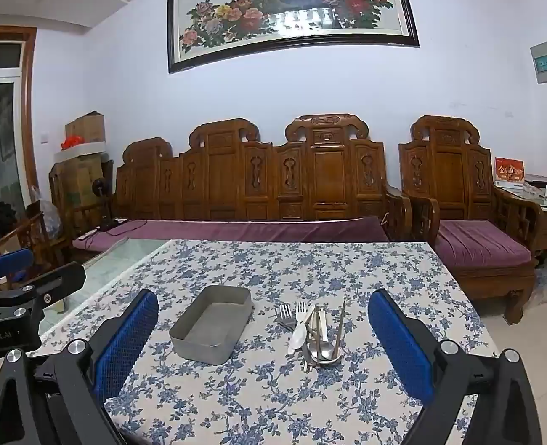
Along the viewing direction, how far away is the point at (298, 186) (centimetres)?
I'd estimate 159 centimetres.

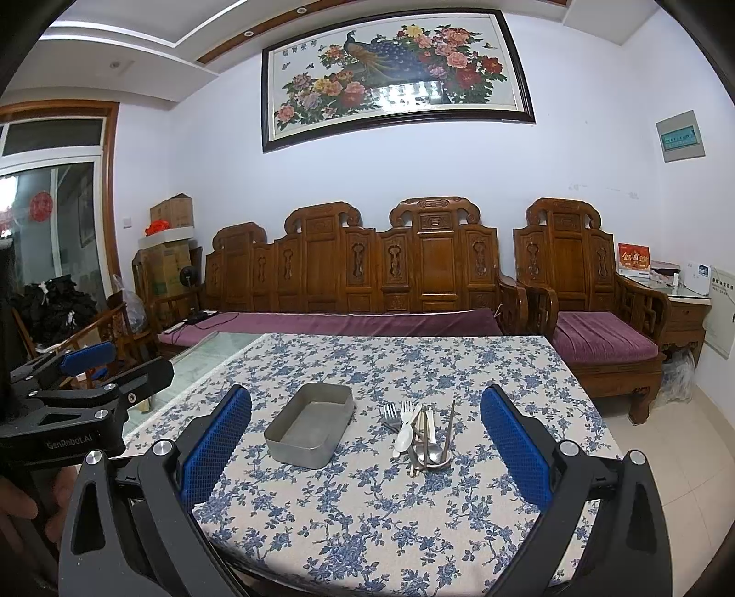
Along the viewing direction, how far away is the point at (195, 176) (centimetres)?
I'd estimate 192 centimetres.

